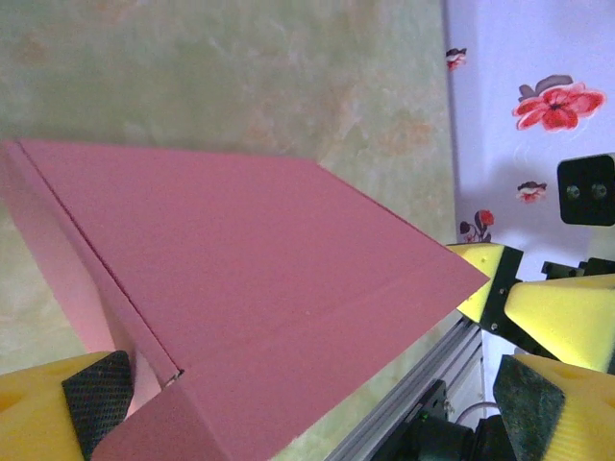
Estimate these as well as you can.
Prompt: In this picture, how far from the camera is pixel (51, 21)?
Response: About 175 millimeters from the camera.

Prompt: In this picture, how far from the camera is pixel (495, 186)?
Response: About 663 millimeters from the camera.

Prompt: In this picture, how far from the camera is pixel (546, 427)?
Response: About 80 millimeters from the camera.

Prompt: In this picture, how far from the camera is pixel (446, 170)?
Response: About 582 millimeters from the camera.

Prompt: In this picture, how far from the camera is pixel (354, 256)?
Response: About 167 millimeters from the camera.

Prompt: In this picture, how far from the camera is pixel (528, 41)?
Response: About 599 millimeters from the camera.

